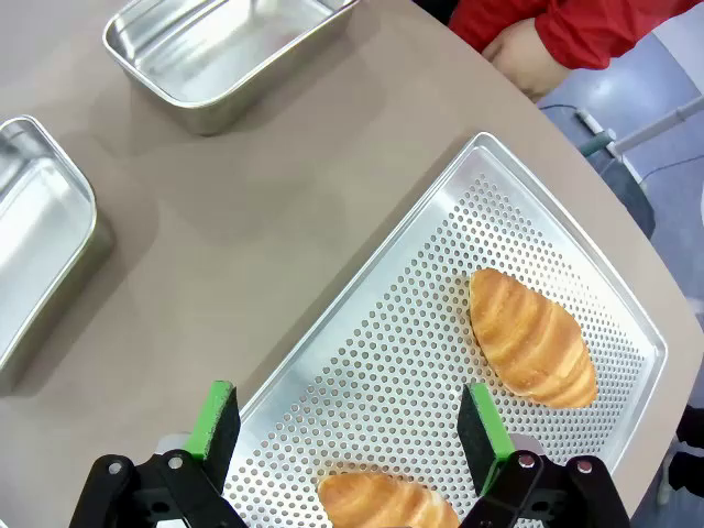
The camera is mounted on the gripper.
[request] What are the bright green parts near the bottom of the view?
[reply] They are the green pads on your gripper's two black fingers.
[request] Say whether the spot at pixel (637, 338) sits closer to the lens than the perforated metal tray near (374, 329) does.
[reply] no
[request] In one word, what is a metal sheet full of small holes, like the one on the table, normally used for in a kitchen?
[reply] Baking
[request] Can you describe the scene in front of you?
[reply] A beige table holds a perforated metal tray with two golden-brown pastries on it, and two empty metal pans sit to the left. Your black and green gripper fingers reach in from the bottom. A person in a red sleeve is partly visible at the top right.
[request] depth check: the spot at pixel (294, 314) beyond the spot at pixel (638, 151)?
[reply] no
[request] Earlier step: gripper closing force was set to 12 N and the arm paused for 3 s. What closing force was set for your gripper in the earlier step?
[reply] 12 N
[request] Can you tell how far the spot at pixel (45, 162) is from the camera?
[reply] Around 8.9 inches.
